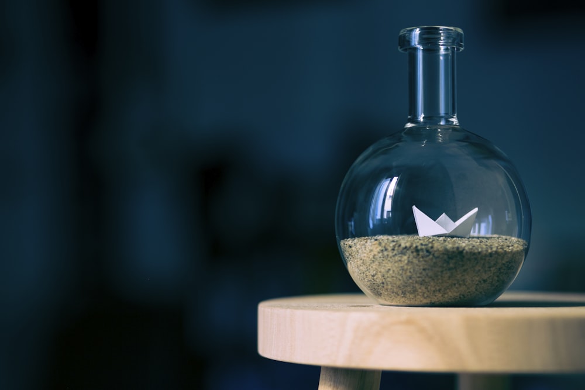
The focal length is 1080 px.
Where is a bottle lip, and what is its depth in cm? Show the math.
Position in the image: (430, 37)
Edge pixels: (398, 38), (463, 37)
Size in pixels = √((463 - 398)² + (38 - 37)²) = 65 px
Actual size ≈ 4.1 cm
Distance = focal length × actual size / size in pixels = 1080 × 4.1 / 65 = 68.1 cm
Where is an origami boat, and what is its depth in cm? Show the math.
Position in the image: (444, 224)
Edge pixels: (416, 223), (472, 225)
Size in pixels = √((472 - 416)² + (225 - 223)²) = 56 px
Actual size ≈ 3.3 cm
Distance = focal length × actual size / size in pixels = 1080 × 3.3 / 56 = 63.6 cm
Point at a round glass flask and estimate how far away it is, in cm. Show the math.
Position in the image: (433, 197)
Edge pixels: (429, 26), (433, 304)
Size in pixels = √((433 - 429)² + (304 - 26)²) = 278 px
Actual size ≈ 16.7 cm
Distance = focal length × actual size / size in pixels = 1080 × 16.7 / 278 = 64.9 cm
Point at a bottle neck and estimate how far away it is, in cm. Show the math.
Position in the image: (432, 86)
Edge pixels: (432, 47), (432, 124)
Size in pixels = 124 - 47 = 77 px
Actual size ≈ 4.9 cm
Distance = focal length × actual size / size in pixels = 1080 × 4.9 / 77 = 68.7 cm
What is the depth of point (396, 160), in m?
0.652
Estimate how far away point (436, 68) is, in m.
0.685
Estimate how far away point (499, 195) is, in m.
0.645
